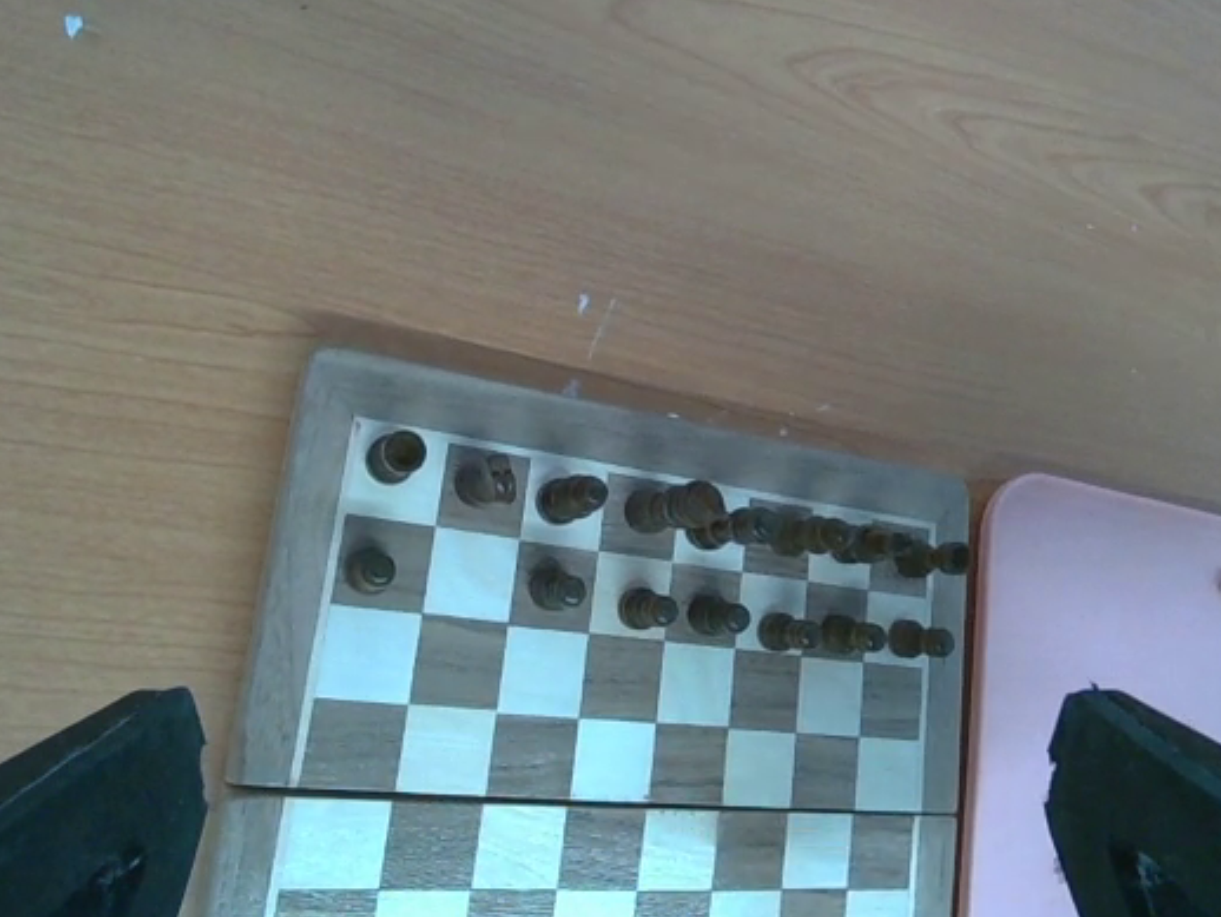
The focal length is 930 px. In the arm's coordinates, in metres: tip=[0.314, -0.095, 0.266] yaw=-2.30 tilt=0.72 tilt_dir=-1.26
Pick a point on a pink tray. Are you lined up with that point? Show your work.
Pink tray: at (1097, 590)
Going straight down, the gripper lands at: (344, 633)
Error right in the picture ≈ 0.367 m
Error up in the picture ≈ 0.011 m
Picture right, in the arm's axes = (cos(yaw), sin(yaw)) = (cos(-2.30), sin(-2.30)) = (-0.666, -0.746)
Picture up, in the arm's axes = (-sin(yaw), cos(yaw)) = (0.746, -0.666)
Move = error right * picture right + error up * picture up = 0.367 * (-0.666, -0.746) + 0.011 * (0.746, -0.666) = (-0.236, -0.281) m
Goal = tip + move = (0.314, -0.095) + (-0.236, -0.281) = (0.078, -0.376) m
Distance to move = sqrt((-0.236)^2 + (-0.281)^2) = 0.367 m
Lined up (within 0.02 m)? 0.367 >= 0.02, so no
